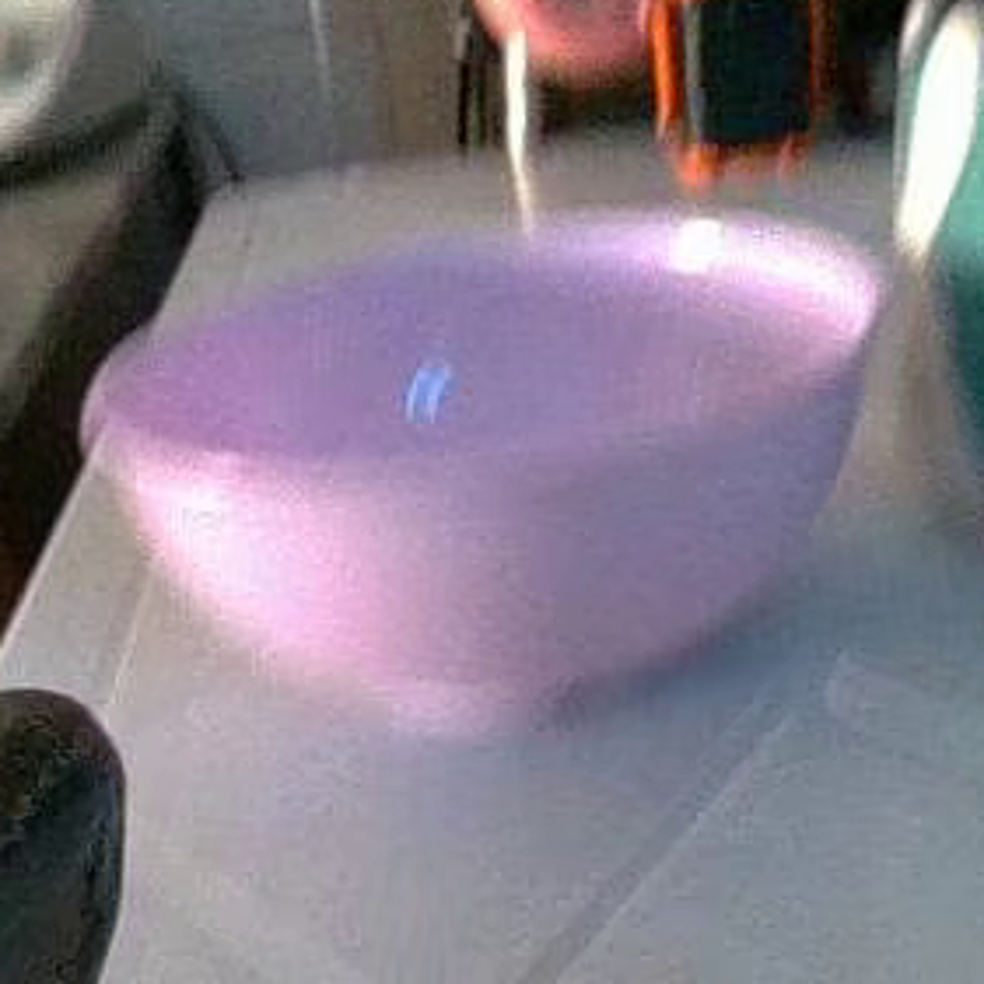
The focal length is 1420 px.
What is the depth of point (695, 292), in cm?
29.3
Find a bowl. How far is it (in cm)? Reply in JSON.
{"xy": [320, 492], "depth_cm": 20.0}
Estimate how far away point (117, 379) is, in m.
0.259
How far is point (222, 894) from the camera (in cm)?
22.6
